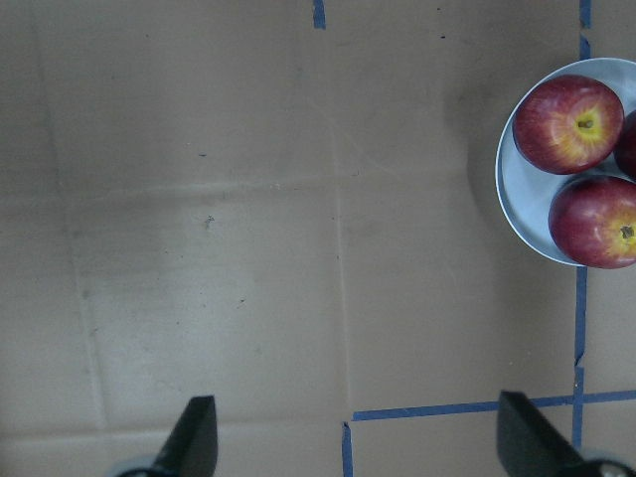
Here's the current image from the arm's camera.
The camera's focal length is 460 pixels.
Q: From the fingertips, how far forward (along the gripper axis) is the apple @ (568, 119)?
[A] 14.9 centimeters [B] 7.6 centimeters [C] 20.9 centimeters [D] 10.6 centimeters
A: C
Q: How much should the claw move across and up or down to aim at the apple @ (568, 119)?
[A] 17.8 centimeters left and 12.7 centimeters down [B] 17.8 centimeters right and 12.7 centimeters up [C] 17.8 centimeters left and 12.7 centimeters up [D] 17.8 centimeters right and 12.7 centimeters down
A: B
